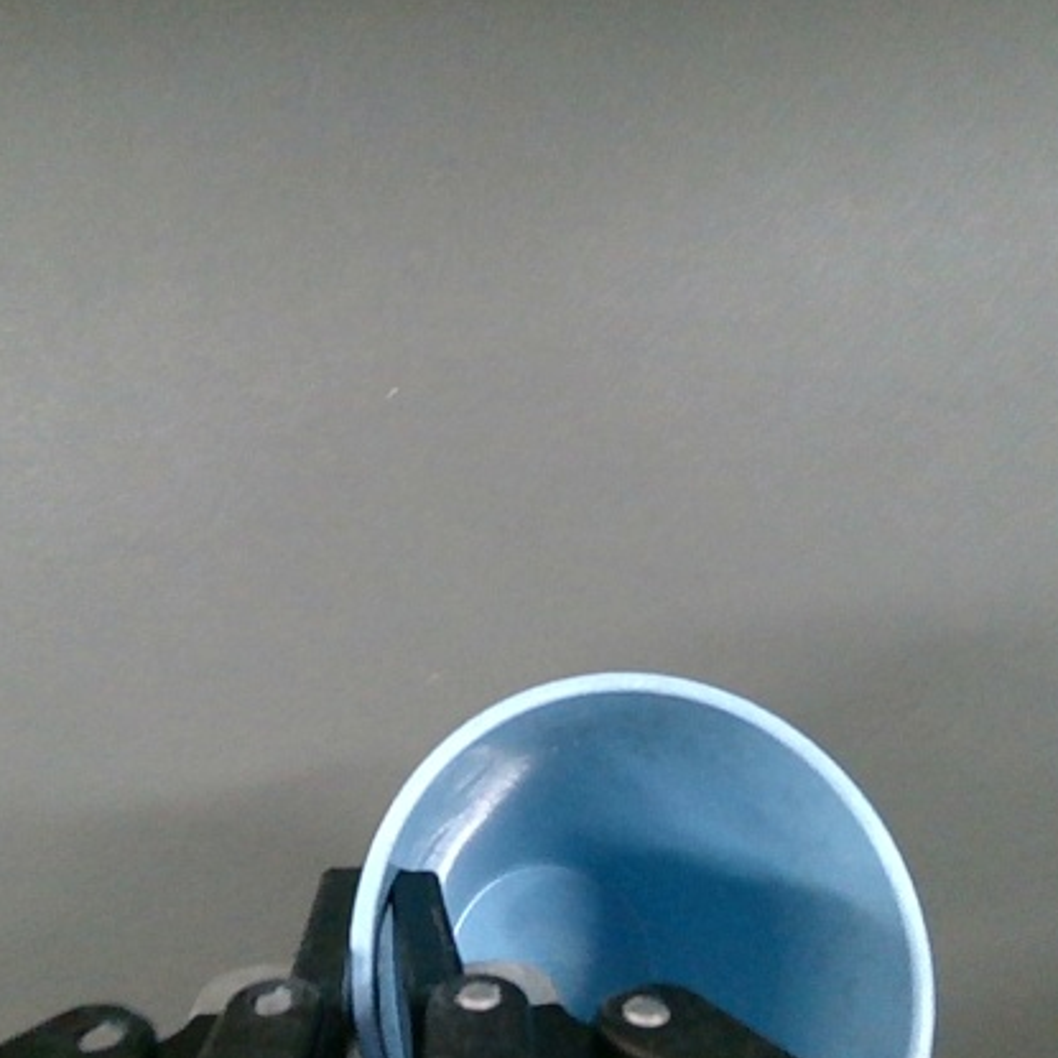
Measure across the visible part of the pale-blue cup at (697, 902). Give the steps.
True size ~ 8.3 cm
Edge pixels: (355, 918), (913, 892)
Size in the image = sqrt((913 - 355)**2 + (918 - 892)**2) = 559 px
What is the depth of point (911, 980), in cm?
14.3
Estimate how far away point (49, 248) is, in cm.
29.4
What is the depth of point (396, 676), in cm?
30.5
